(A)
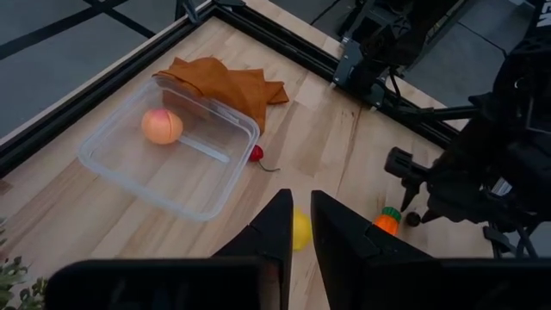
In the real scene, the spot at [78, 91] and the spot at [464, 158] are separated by 536 mm, point to point.
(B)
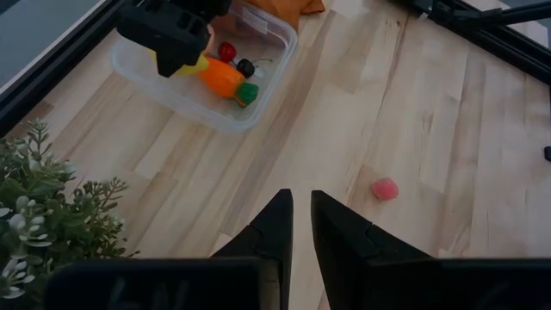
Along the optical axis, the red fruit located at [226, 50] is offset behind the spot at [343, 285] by 307 mm.
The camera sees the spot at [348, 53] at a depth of 458 mm.
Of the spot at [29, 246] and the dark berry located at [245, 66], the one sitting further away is the dark berry located at [245, 66].
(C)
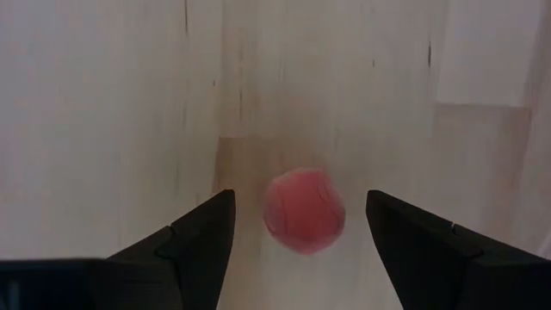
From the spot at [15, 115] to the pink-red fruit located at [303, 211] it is 114 mm.
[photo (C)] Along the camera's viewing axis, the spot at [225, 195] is 99 mm out.
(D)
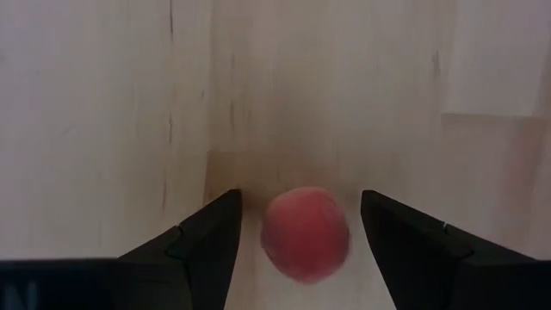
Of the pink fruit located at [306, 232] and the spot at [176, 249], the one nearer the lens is the spot at [176, 249].
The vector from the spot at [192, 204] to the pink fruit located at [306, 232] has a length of 44 mm.
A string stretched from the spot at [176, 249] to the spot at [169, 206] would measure 44 mm.
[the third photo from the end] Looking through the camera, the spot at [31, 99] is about 305 mm away.
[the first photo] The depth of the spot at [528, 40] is 311 mm.
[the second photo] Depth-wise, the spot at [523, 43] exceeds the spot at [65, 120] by 249 mm.
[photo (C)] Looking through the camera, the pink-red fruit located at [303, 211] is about 95 mm away.
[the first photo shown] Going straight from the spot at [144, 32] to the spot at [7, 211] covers 1792 mm.
